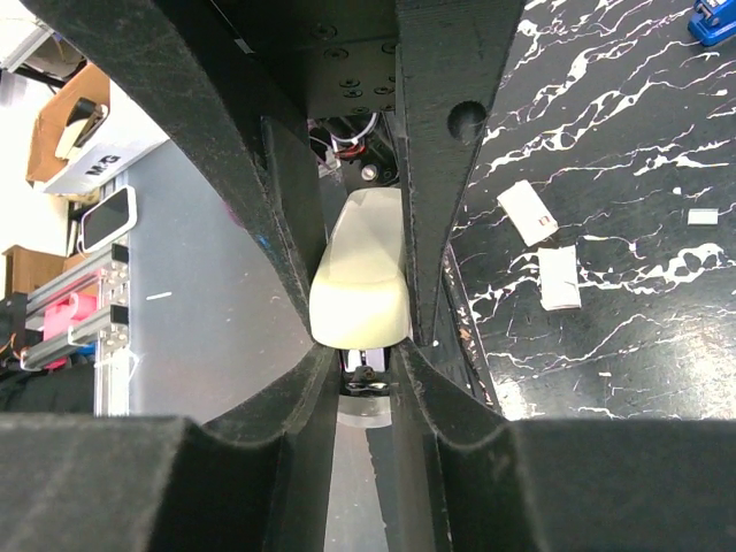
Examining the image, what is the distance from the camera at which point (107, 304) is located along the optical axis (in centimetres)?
73.0

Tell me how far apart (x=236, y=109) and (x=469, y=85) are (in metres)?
0.05

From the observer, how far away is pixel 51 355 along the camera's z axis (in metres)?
0.77

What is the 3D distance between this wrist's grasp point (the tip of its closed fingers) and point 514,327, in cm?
29.5

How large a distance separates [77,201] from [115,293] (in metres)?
1.93

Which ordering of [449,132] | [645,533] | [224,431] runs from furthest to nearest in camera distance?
1. [449,132]
2. [224,431]
3. [645,533]

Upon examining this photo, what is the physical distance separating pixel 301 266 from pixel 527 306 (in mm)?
324

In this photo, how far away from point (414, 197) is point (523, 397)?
0.33 meters

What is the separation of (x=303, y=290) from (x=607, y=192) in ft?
1.18

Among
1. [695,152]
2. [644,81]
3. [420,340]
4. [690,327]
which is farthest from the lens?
[644,81]

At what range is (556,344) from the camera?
0.39 m

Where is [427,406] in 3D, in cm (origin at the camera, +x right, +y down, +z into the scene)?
(1.1, 2.4, 8.5)

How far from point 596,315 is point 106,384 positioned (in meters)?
0.69

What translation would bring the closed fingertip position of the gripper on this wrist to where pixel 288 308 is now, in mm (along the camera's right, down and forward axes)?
(-96, 15, 400)

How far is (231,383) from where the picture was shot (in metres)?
0.57

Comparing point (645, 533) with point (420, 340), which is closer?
point (645, 533)

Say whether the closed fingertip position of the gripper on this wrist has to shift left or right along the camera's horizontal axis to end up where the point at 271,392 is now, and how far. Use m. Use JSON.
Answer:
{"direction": "left", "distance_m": 0.018}

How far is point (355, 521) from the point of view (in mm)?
441

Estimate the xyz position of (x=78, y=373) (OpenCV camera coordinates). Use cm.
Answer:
(-49.3, 15.7, 75.9)

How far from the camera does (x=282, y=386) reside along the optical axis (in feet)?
0.31

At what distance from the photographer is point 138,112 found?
708 mm

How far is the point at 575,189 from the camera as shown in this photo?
0.41 metres

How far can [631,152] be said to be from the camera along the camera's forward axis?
15.59 inches

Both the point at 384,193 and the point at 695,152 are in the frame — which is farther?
the point at 695,152

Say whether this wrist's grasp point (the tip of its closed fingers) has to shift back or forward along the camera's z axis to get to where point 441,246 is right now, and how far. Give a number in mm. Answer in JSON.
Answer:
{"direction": "back", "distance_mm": 30}

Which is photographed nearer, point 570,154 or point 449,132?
point 449,132

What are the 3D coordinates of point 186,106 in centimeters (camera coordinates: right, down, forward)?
(-3.7, -3.6, 9.2)
